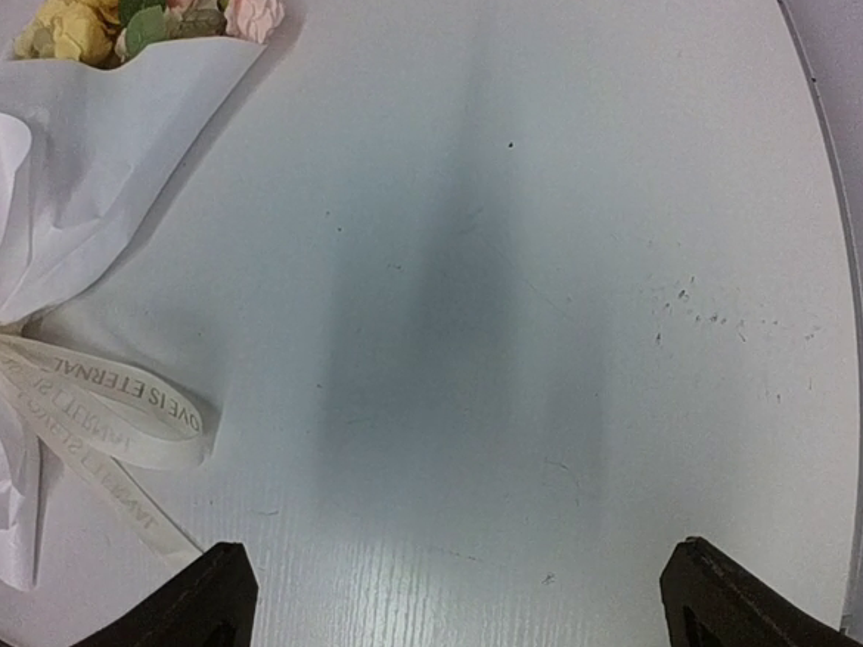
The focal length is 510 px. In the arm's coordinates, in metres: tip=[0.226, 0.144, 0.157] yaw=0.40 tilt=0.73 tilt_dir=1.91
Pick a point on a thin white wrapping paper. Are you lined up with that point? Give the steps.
Thin white wrapping paper: pixel (93, 142)
Where the gripper would land if lowered straight down: (445, 503)
Gap right in the image ≈ -0.204 m
Gap up in the image ≈ 0.182 m
Image right, in the arm's axes = (cos(yaw), sin(yaw)) = (cos(0.40), sin(0.40)) = (0.921, 0.389)
Image up, in the arm's axes = (-sin(yaw), cos(yaw)) = (-0.389, 0.921)
Move = gap right * image right + gap up * image up = -0.204 * (0.921, 0.389) + 0.182 * (-0.389, 0.921) = (-0.259, 0.088) m
New position = tip + move = (0.226, 0.144) + (-0.259, 0.088) = (-0.033, 0.232) m
Length of the move = sqrt((-0.259)^2 + 0.088^2) = 0.274 m
Lined up (within 0.02 m)? 0.274 >= 0.02, so no
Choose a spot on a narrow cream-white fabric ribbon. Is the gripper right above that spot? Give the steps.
Narrow cream-white fabric ribbon: pixel (104, 414)
Where the gripper would land if lowered straight down: (445, 503)
Gap right in the image ≈ -0.195 m
Gap up in the image ≈ 0.036 m
Image right, in the arm's axes = (cos(yaw), sin(yaw)) = (cos(0.40), sin(0.40)) = (0.921, 0.389)
Image up, in the arm's axes = (-sin(yaw), cos(yaw)) = (-0.389, 0.921)
Move = gap right * image right + gap up * image up = -0.195 * (0.921, 0.389) + 0.036 * (-0.389, 0.921) = (-0.194, -0.043) m
New position = tip + move = (0.226, 0.144) + (-0.194, -0.043) = (0.032, 0.101) m
Length of the move = sqrt((-0.194)^2 + (-0.043)^2) = 0.199 m
Lined up (within 0.02 m)? 0.199 >= 0.02, so no
